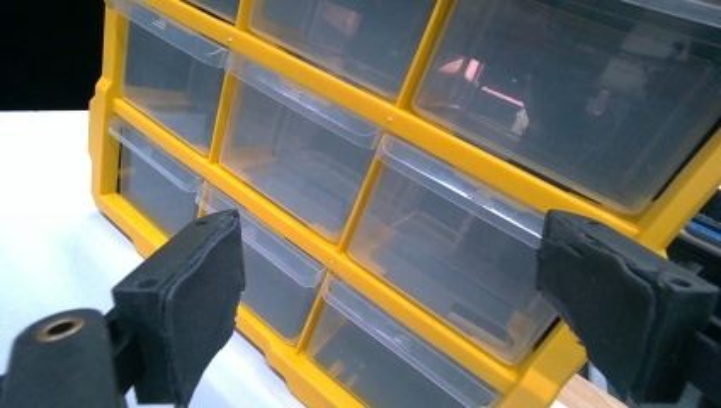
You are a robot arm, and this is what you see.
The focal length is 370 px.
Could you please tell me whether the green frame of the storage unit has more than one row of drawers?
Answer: Yes, but the frame is yellow, not green.
distance from point 665,24 to point 427,260? Use centimeters. Leave out the unit.
Answer: 14
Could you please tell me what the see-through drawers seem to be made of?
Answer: Clear plastic
distance from camera to the organizer at 425,128? Use centimeters. Leave out the unit.
Answer: 18
How far apart, point to point, are the organizer at 425,128 and point 522,162? Use centimeters. Leave out the unit.
Answer: 5
Under 40cm from the camera, point 451,33? True or false?
Answer: true
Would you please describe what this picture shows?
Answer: A yellow-framed storage unit with rows of transparent drawers stands on a white surface, with two dark gripper fingers in the foreground.
